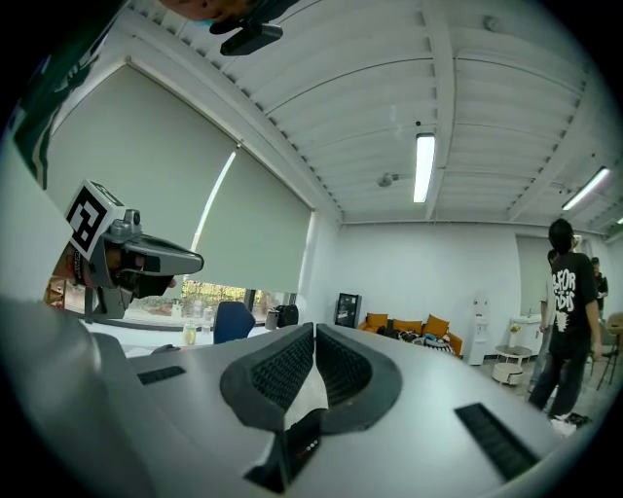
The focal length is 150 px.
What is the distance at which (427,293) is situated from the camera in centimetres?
270.0

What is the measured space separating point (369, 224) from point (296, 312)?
2.962 m

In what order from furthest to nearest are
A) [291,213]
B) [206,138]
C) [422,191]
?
[291,213] > [422,191] > [206,138]

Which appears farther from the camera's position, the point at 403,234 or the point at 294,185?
the point at 403,234

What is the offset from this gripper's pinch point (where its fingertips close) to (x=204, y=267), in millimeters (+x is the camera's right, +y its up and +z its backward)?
(-1226, -163, -1320)

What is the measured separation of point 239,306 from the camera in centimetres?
152.3

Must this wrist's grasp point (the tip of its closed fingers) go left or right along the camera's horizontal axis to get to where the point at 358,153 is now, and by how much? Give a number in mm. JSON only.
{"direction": "right", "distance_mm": 712}

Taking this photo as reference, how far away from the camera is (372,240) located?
12.338 feet

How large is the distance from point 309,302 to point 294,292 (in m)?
0.377

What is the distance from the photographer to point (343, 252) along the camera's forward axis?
4.092 metres

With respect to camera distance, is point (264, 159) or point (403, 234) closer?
point (264, 159)

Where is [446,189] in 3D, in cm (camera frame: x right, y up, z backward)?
(257.1, 116.7, -218.6)

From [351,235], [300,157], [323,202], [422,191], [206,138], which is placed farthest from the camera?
[351,235]

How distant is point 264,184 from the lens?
2.177 metres

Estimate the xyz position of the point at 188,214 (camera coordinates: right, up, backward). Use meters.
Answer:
(-1.349, 0.368, -1.270)

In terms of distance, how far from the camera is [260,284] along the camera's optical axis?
7.063ft

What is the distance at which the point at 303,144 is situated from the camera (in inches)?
81.70

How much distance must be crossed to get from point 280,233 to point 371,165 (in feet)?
6.525

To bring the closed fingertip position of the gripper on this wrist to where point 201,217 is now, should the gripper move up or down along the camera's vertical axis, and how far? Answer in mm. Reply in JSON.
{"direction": "up", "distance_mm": 407}

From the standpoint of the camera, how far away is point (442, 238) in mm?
2820

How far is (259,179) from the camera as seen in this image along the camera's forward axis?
82.01 inches

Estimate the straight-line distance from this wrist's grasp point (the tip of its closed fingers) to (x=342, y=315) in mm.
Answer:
3394

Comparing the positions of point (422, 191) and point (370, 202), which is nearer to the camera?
point (422, 191)

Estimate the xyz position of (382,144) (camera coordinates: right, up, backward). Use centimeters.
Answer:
(99.6, 154.5, -179.5)

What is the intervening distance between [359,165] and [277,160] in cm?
139.3

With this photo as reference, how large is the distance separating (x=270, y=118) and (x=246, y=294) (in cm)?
263.6

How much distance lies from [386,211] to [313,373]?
3.799 metres
